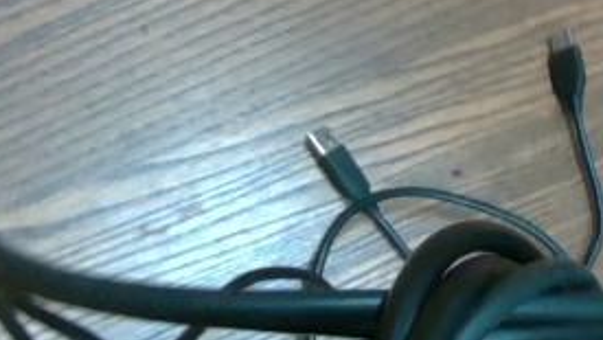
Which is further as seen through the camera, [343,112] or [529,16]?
[529,16]

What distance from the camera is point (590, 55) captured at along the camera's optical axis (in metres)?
0.393

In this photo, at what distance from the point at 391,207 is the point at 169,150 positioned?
0.354 ft

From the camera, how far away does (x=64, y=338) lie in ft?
1.018

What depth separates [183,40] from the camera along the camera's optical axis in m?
0.359

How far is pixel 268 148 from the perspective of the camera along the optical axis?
1.143 feet

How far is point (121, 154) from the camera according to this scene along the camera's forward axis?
1.107ft

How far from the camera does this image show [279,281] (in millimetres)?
328

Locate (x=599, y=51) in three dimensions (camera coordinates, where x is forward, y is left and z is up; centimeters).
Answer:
(39.5, -17.3, 6.9)

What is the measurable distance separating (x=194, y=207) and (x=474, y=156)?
14.3 cm

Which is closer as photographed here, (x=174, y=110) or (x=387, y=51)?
(x=174, y=110)

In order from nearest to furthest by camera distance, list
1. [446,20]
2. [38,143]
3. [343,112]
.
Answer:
1. [38,143]
2. [343,112]
3. [446,20]

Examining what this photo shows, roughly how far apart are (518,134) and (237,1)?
16.2 cm

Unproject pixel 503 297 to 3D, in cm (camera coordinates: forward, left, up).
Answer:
(8.4, -2.4, -1.5)

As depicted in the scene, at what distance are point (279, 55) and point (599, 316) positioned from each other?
0.280 m

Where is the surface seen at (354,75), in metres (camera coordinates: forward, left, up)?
(0.367, -0.028, 0.048)

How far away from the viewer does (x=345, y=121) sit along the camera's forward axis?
1.175 feet

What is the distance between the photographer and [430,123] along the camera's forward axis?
1.196 ft

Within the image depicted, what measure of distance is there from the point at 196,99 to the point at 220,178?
0.135 feet

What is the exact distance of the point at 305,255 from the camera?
33.4 cm

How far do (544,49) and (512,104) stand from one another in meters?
0.043

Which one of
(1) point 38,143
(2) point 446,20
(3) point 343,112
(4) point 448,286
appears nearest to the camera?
(4) point 448,286

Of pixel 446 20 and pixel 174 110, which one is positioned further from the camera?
pixel 446 20
